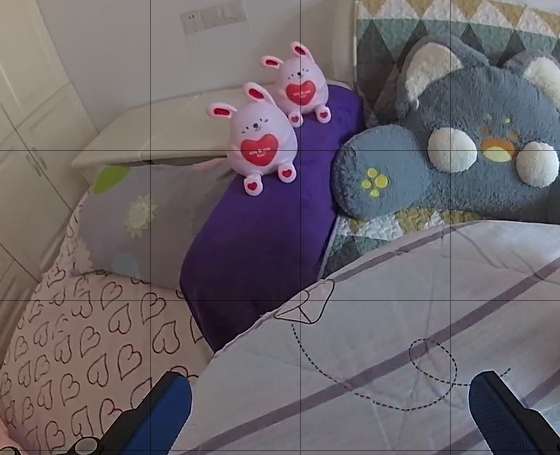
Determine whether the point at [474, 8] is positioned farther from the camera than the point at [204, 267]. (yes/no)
yes
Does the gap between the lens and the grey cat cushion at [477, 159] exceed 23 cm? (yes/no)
yes
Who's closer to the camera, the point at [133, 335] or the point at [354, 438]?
The point at [354, 438] is in front.
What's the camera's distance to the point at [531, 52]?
48 cm, roughly.
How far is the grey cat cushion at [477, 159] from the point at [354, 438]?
Just about 58 cm.
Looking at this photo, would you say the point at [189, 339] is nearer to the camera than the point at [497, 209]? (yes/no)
no
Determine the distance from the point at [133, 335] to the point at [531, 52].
The distance is about 110 cm.
